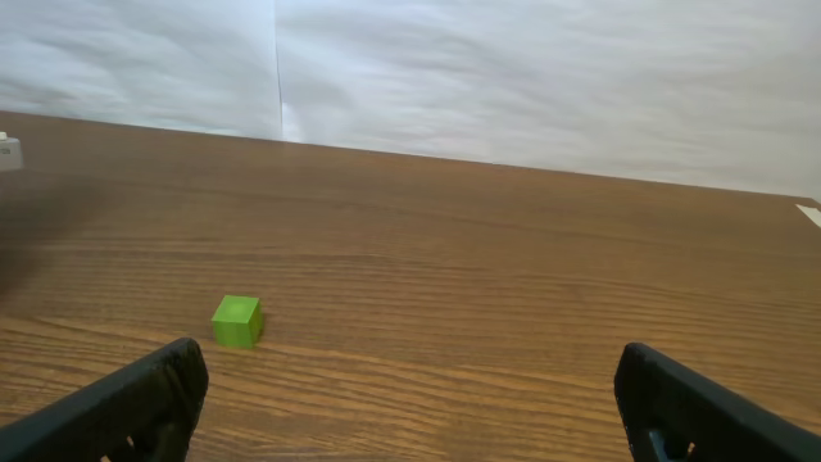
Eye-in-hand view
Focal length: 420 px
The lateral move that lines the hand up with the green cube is 5 inches left.
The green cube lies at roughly 12 inches from the camera.
